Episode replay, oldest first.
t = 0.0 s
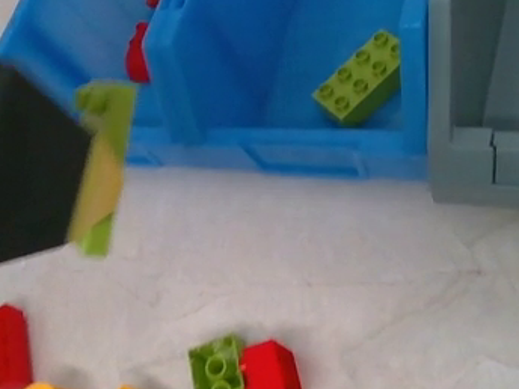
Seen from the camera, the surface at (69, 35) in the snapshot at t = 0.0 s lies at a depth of 0.469 metres.
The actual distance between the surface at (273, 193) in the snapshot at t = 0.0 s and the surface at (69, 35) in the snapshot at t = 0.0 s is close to 0.213 metres.
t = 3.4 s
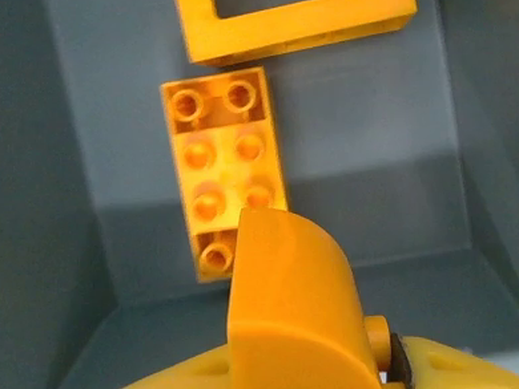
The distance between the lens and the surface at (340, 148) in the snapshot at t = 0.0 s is 0.333 metres.
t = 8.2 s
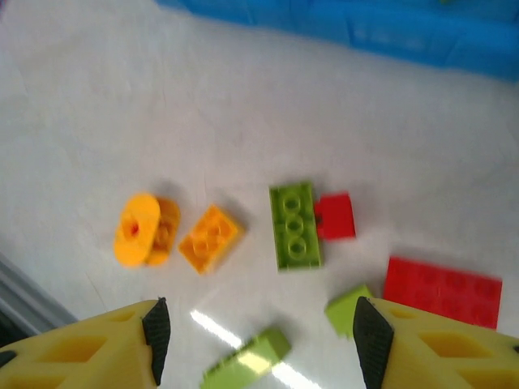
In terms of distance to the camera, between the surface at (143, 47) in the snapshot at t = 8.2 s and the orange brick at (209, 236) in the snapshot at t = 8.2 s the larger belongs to the surface at (143, 47) in the snapshot at t = 8.2 s.
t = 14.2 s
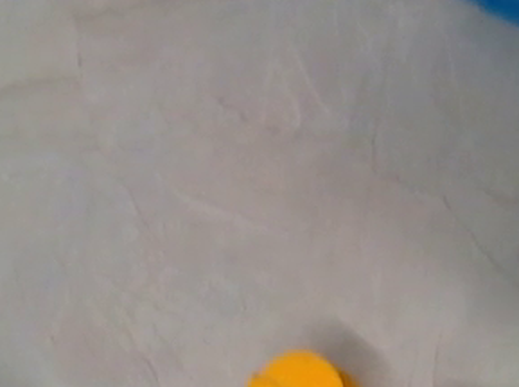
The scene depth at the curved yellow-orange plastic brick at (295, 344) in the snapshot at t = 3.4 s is 0.061 metres.
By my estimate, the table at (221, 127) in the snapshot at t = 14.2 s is 0.383 metres from the camera.
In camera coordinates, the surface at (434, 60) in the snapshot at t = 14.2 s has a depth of 0.350 metres.
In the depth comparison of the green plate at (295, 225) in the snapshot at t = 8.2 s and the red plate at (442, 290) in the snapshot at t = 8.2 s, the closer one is the red plate.
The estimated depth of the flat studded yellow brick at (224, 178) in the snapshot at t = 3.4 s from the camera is 0.163 metres.
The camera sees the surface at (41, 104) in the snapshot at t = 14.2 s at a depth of 0.446 metres.
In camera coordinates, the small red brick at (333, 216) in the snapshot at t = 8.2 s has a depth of 0.215 metres.
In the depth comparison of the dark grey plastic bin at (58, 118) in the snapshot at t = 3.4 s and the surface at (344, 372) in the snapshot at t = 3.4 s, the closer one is the surface at (344, 372) in the snapshot at t = 3.4 s.
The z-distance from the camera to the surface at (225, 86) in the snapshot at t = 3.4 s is 0.160 metres.
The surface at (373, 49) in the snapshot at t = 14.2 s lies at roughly 0.366 metres from the camera.
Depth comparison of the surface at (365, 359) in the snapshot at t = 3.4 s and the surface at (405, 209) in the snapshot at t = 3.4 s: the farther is the surface at (405, 209) in the snapshot at t = 3.4 s.
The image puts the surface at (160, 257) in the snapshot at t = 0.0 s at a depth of 0.419 metres.
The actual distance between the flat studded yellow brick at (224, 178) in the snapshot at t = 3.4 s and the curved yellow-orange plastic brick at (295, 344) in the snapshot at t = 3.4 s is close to 0.105 metres.
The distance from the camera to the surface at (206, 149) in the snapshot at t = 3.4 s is 0.161 metres.
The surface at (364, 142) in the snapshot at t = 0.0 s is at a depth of 0.327 metres.
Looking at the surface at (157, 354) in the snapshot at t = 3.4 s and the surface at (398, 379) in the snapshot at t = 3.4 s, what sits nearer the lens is the surface at (398, 379) in the snapshot at t = 3.4 s.
